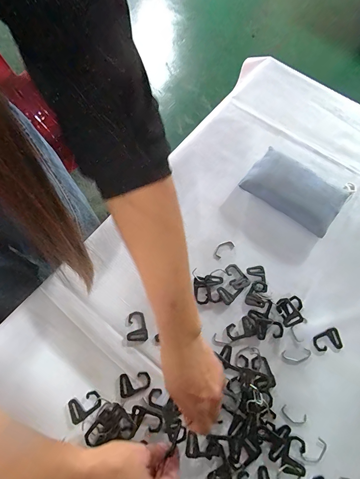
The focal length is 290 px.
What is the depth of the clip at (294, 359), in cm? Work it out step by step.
Endpoints: (281, 357), (310, 354)
Physical size ≈ 4.3 cm
Size in the image = √((310 − 281)² + (357 − 354)²) = 29 px
Depth = focal length × physical size / size in the image = 290 × 4.3 / 29 = 43.0 cm
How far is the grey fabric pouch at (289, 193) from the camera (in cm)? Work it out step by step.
Endpoints: (257, 161), (338, 213)
Physical size ≈ 17.1 cm
Size in the image = √((338 − 257)² + (213 − 161)²) = 96 px
Depth = focal length × physical size / size in the image = 290 × 17.1 / 96 = 51.7 cm
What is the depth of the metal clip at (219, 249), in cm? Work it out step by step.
Endpoints: (213, 257), (232, 242)
Physical size ≈ 4.1 cm
Size in the image = √((232 − 213)² + (257 − 242)²) = 24 px
Depth = focal length × physical size / size in the image = 290 × 4.1 / 24 = 49.5 cm
